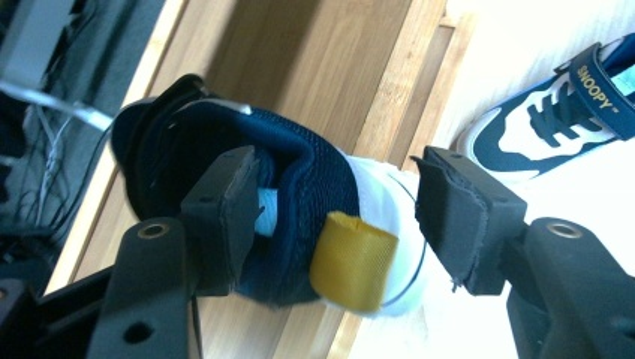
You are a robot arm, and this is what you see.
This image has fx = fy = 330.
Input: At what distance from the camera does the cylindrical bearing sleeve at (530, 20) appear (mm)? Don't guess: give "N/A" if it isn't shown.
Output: N/A
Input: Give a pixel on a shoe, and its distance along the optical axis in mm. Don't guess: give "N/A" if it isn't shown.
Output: (300, 166), 126 millimetres
